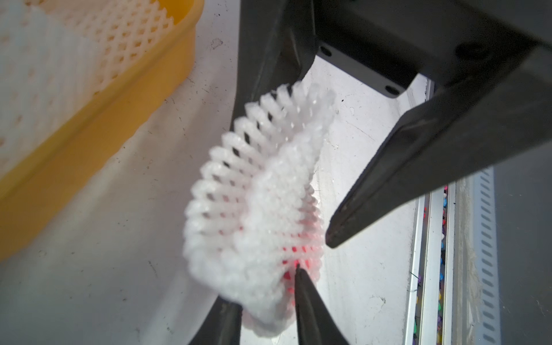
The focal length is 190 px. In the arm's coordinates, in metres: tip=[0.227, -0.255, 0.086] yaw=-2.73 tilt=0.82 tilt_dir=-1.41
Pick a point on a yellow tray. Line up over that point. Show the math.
Yellow tray: pixel (41, 185)
Where the gripper would land: (271, 279)
Error right in the image: about -0.115 m
Error up in the image: about 0.042 m
Image right, in the arm's axes = (cos(yaw), sin(yaw)) = (cos(-2.73), sin(-2.73)) = (-0.916, -0.400)
Image up, in the arm's axes = (-sin(yaw), cos(yaw)) = (0.400, -0.916)
Move = error right * image right + error up * image up = -0.115 * (-0.916, -0.400) + 0.042 * (0.400, -0.916) = (0.122, 0.008) m
Target = tip + move = (0.227, -0.255) + (0.122, 0.008) = (0.349, -0.247) m
Distance to move = sqrt(0.122^2 + 0.008^2) = 0.122 m
Lined up to begin with (within 0.02 m)? 0.122 >= 0.02, so no
